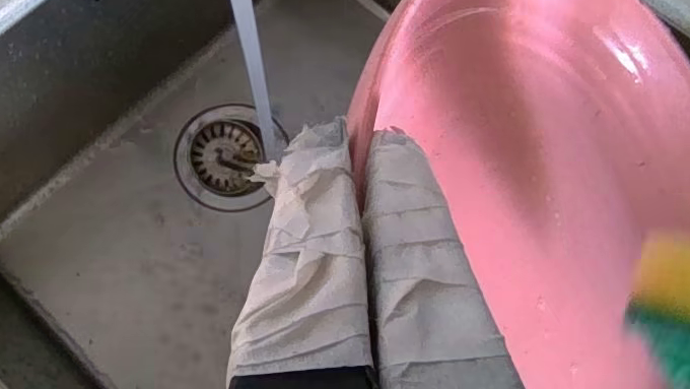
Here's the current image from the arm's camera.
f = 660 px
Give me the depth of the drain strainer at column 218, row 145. 62.3 cm
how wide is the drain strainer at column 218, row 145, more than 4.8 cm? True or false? True
